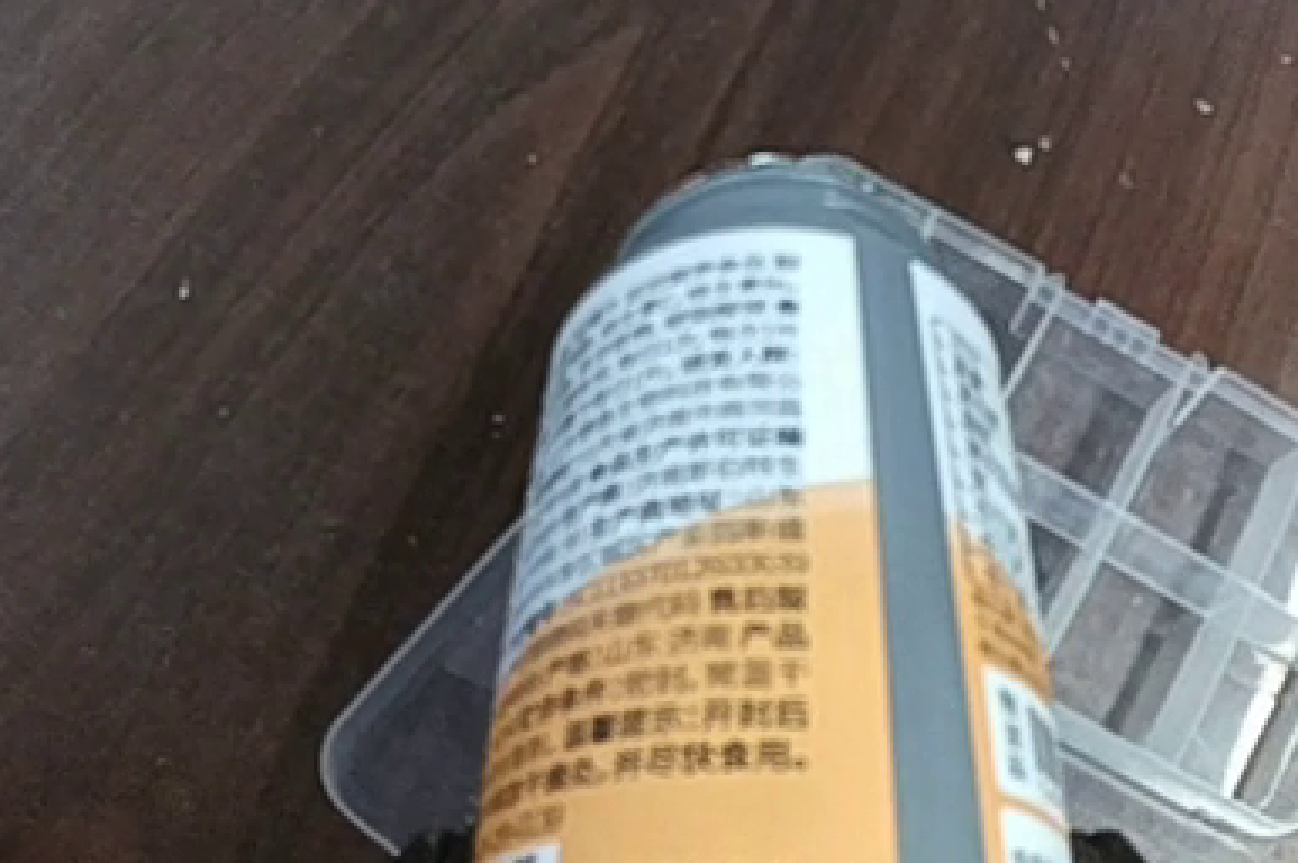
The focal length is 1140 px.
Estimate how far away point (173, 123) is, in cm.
22.0
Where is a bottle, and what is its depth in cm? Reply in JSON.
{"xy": [773, 857], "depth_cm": 6.8}
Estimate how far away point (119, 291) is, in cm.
20.1
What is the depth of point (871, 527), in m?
0.088
